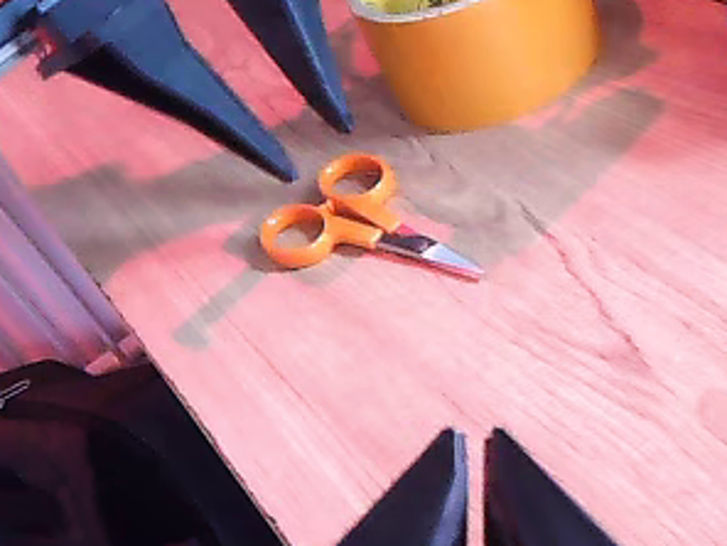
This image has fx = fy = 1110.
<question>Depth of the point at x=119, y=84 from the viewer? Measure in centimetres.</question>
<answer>36.2cm</answer>
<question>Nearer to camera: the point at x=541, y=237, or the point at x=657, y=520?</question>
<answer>the point at x=657, y=520</answer>
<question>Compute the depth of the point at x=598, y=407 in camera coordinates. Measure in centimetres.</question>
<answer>28.6cm</answer>
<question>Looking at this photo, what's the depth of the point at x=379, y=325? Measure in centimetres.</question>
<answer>34.7cm</answer>
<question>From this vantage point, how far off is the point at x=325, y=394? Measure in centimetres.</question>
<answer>33.5cm</answer>
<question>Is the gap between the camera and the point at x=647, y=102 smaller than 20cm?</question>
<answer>no</answer>
